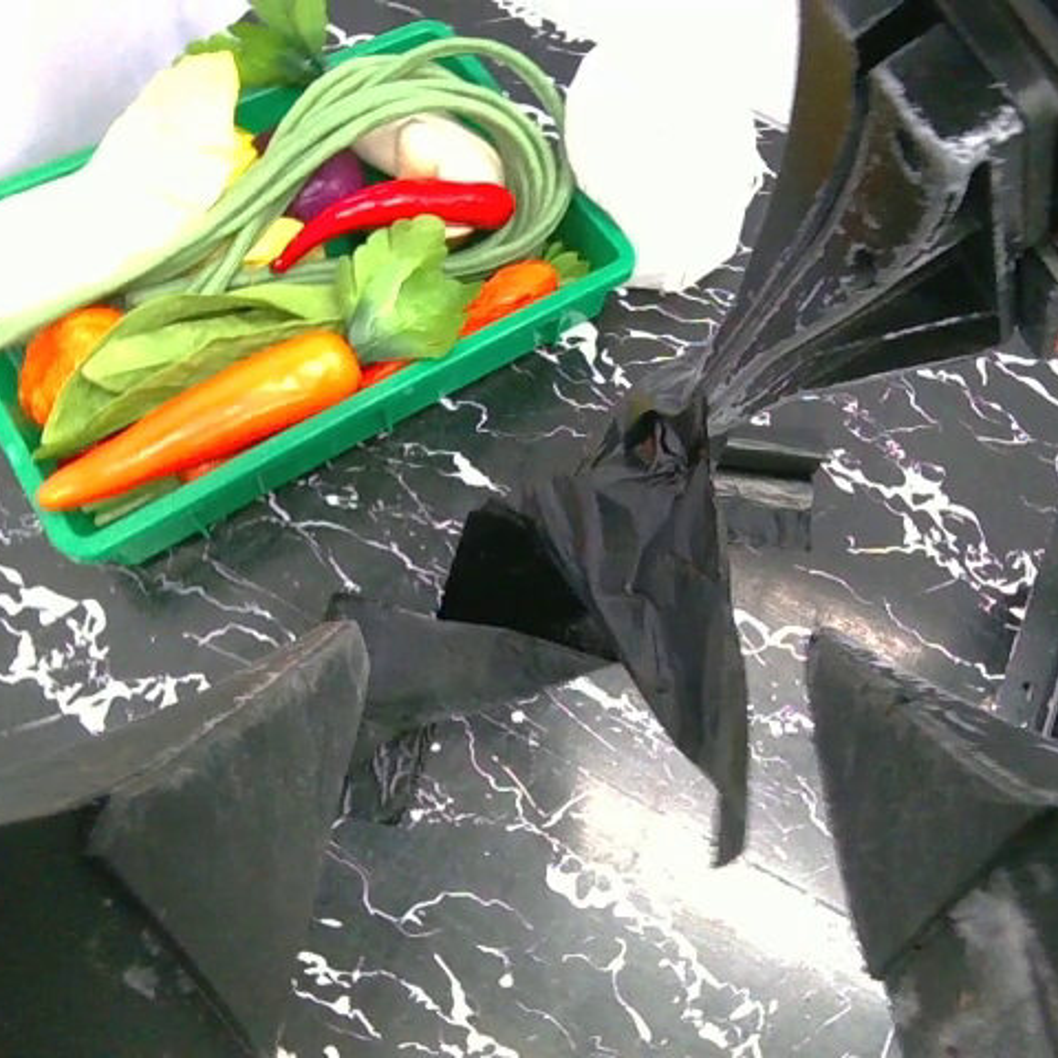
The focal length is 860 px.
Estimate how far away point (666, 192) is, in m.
0.535
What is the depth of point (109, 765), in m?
0.086
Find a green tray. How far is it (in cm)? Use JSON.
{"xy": [300, 450], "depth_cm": 47.5}
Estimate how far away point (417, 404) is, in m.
0.540
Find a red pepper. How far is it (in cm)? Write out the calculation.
Location: (382, 203)
Edges: (298, 234), (508, 191)
Apparent span = √((508 - 298)² + (234 - 191)²) = 214 px
Physical span ≈ 13.7 cm
Distance = focal length · physical span / apparent span = 860 · 13.7 / 214 = 55.1 cm
